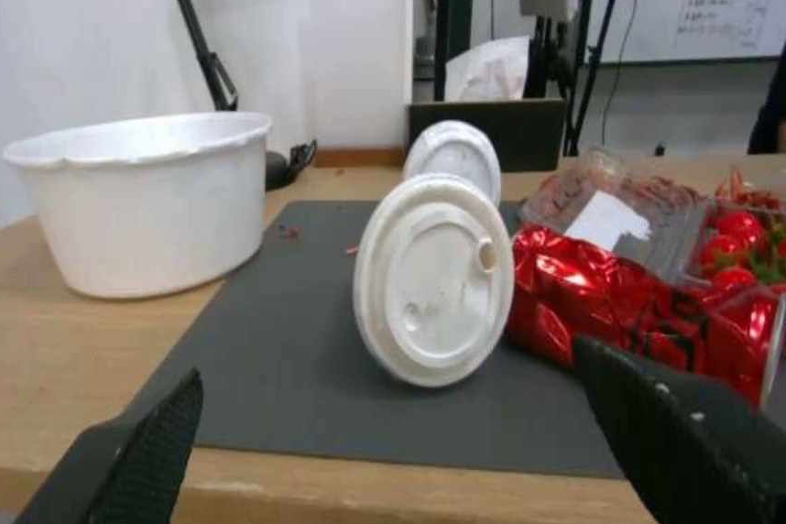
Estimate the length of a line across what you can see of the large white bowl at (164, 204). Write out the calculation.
True size ~ 18.7 cm
Edges: (39, 221), (265, 191)
Size in the image = sqrt((265 - 39)**2 + (221 - 191)**2) = 228 px
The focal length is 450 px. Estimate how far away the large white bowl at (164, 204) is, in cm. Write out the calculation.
Distance = focal length * true size / size in the image = 450 * 18.7 / 228 = 36.9 cm
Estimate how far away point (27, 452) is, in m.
0.241
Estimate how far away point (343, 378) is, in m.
0.273
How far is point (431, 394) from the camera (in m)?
0.256
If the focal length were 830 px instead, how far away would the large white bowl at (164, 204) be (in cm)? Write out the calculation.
Distance = focal length * true size / size in the image = 830 * 18.7 / 228 = 68.1 cm
